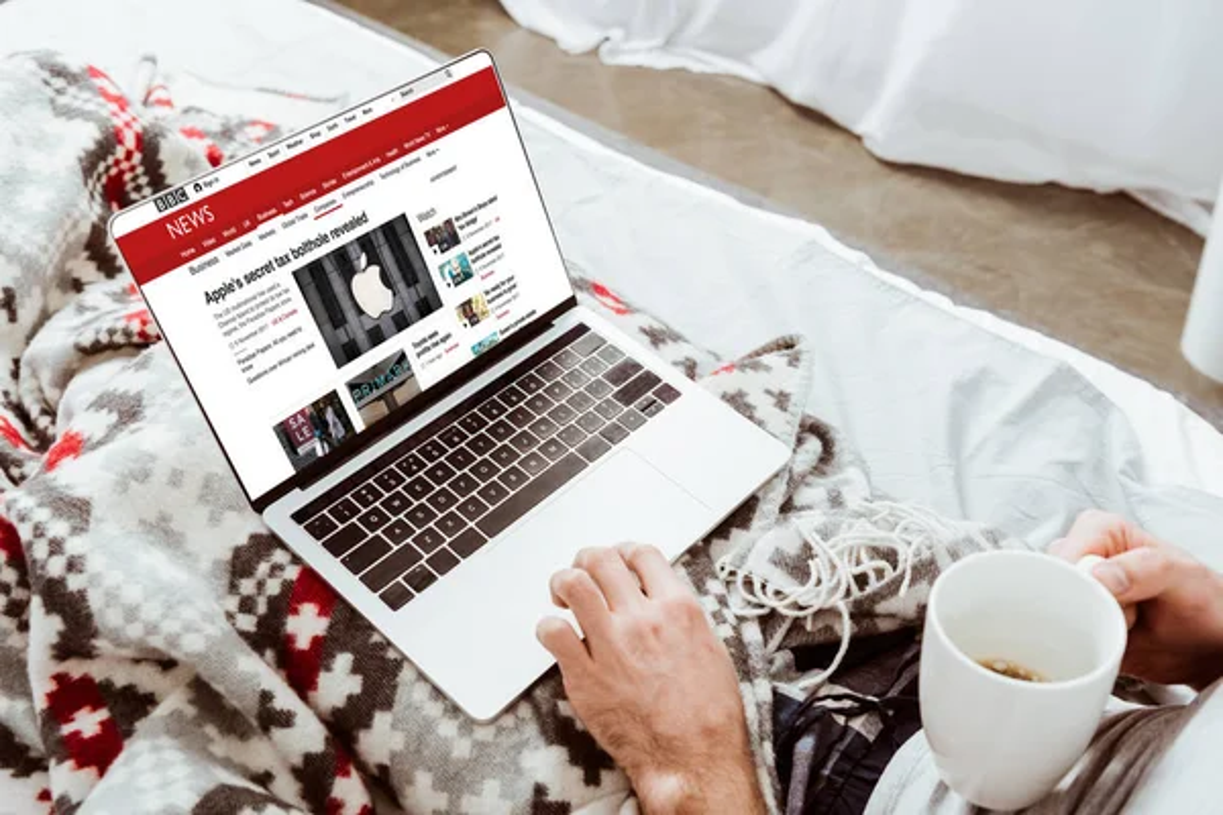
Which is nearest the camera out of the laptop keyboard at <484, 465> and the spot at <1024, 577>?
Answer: The spot at <1024, 577>.
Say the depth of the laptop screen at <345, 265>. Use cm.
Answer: 118.2 centimetres.
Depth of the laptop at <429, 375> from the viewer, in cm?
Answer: 124.1 centimetres.
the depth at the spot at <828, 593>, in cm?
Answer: 116.5 centimetres.
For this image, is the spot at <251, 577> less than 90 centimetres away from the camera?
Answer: Nope.
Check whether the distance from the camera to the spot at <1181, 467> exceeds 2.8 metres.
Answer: Nope.
